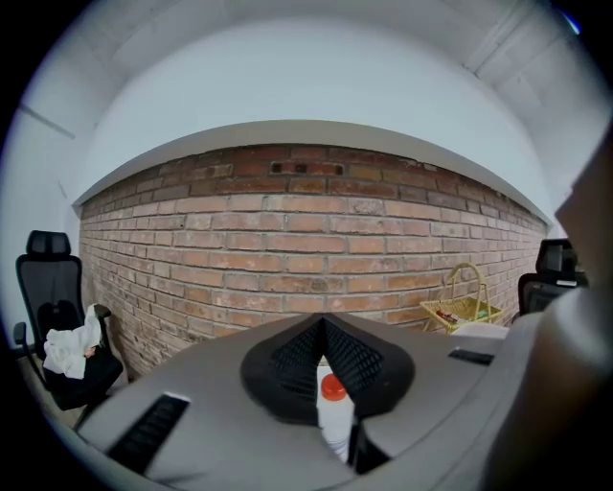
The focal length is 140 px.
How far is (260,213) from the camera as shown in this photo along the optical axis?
39.9 centimetres

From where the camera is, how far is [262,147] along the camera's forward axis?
1.338 feet

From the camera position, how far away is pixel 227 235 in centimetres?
39.3

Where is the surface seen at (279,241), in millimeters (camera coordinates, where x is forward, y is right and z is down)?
(396, -100, -4)

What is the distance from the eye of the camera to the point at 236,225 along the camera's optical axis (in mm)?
395

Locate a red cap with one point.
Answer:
(332, 386)

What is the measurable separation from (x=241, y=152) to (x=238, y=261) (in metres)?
0.355

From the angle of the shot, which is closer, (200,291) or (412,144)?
(412,144)

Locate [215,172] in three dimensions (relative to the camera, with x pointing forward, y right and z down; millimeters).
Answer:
(401, -337, -238)

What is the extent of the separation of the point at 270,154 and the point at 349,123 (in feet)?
0.843

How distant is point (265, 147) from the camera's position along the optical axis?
408 millimetres

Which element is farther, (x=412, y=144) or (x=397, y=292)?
(x=397, y=292)

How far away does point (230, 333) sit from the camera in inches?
14.76

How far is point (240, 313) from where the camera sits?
0.381m

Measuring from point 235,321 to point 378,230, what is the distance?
0.518m

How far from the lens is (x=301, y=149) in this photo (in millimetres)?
410

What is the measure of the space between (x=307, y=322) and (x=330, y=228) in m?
0.330
